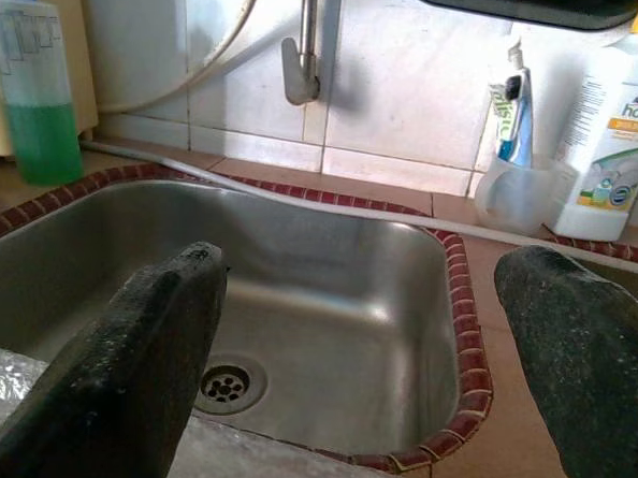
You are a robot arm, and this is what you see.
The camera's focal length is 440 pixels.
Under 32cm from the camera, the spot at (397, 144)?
no
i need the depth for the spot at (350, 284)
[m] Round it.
0.54m
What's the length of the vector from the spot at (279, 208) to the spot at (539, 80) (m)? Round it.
0.33m
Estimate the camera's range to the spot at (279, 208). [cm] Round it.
51cm
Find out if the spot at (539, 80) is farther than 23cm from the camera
yes
